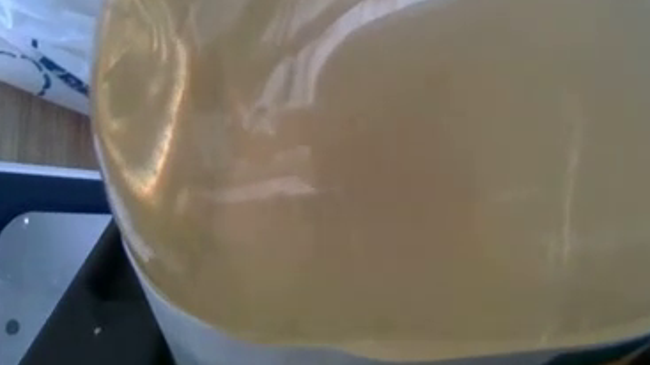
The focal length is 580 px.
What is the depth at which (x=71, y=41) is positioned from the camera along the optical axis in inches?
8.01

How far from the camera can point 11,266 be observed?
157mm

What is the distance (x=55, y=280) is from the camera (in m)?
0.17

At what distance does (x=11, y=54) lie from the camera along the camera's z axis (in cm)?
20.0

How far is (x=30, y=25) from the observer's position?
0.630ft
